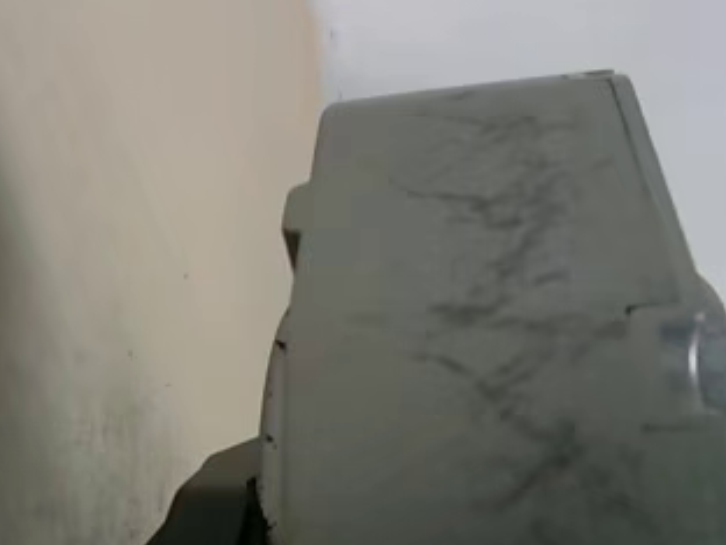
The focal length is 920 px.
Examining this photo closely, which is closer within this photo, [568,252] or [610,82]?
[568,252]

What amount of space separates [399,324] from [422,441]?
1.1 centimetres

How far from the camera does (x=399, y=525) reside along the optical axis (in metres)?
0.06

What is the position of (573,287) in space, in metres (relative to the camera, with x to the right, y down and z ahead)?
(0.016, 0.001, 0.071)

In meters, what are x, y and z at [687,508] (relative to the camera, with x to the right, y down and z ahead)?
(0.022, 0.016, 0.059)

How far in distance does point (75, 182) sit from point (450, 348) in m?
0.17

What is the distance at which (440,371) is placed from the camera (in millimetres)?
68

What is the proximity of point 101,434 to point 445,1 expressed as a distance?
429mm

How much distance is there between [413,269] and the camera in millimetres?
76

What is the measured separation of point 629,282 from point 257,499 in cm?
3.5

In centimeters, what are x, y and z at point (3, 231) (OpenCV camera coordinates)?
(-6.7, -0.7, 17.8)

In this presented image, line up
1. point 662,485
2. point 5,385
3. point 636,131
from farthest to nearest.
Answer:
point 5,385, point 636,131, point 662,485

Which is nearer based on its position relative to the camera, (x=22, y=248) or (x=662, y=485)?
(x=662, y=485)

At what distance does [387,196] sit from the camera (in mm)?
86

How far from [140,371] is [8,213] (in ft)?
0.26

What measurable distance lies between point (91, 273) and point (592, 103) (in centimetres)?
15.5

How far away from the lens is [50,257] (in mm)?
199

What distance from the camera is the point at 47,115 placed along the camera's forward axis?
0.21 m

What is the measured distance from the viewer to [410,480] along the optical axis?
63mm

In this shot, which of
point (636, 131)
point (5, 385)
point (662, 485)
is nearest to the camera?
point (662, 485)

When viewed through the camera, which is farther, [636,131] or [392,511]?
[636,131]

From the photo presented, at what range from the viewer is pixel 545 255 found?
0.07 metres

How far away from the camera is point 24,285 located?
18.5 cm
